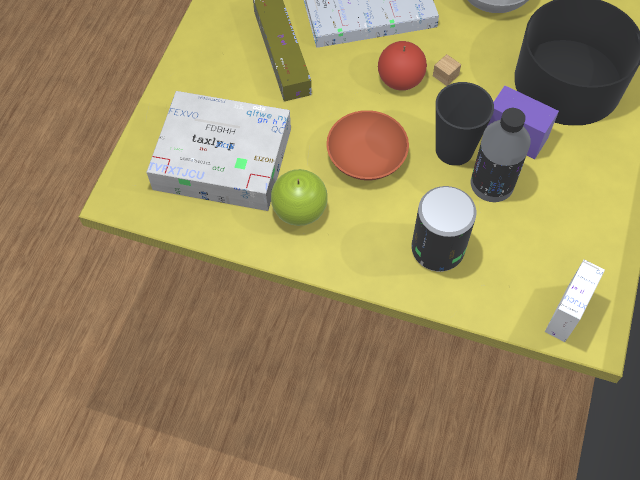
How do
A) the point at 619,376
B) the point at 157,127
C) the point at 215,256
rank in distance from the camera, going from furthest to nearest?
the point at 157,127 > the point at 215,256 > the point at 619,376

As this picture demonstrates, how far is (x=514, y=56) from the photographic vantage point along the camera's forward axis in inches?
52.90

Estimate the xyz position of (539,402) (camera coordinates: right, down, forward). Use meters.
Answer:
(0.519, 0.384, 2.023)

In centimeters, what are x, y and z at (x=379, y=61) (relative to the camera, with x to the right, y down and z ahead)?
(8.9, -26.8, 128.4)

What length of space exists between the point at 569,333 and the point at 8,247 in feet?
5.26

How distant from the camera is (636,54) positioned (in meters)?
1.25

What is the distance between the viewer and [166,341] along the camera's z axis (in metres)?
2.10

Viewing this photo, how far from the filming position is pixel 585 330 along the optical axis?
3.703 feet

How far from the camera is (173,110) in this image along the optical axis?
4.068 feet

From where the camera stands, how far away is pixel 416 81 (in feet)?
4.19

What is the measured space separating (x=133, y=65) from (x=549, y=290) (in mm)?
1699

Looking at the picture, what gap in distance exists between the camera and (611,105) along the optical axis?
1.26 m

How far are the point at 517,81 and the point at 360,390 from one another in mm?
973

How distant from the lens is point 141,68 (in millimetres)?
2499

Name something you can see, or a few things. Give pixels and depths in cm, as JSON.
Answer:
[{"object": "bottle", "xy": [501, 157], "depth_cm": 112.2}, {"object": "bowl", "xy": [367, 145], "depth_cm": 126.3}]

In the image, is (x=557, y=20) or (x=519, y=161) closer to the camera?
(x=519, y=161)

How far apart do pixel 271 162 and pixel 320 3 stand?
0.32 m

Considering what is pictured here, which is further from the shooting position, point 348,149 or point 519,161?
point 348,149
